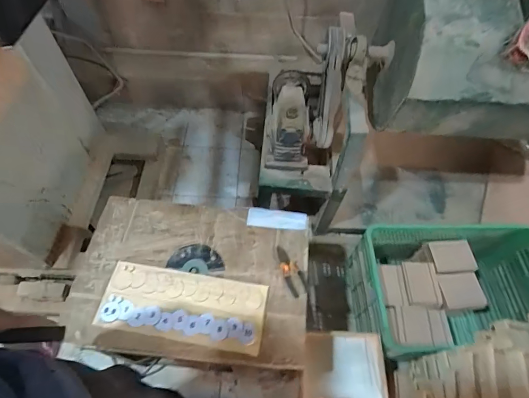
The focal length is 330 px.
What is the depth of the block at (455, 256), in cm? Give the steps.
Edge pixels: (428, 243), (476, 269)
Actual size ≈ 20.0 cm
Size in pixels = √((476 − 428)² + (269 − 243)²) = 55 px
Depth = focal length × actual size ÷ size in pixels = 330 × 20.0 ÷ 55 = 120.0 cm
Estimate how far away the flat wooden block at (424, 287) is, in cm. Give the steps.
Edge pixels: (417, 262), (427, 306)
Actual size ≈ 15.5 cm
Size in pixels = √((427 − 417)² + (306 − 262)²) = 45 px
Depth = focal length × actual size ÷ size in pixels = 330 × 15.5 ÷ 45 = 113.7 cm
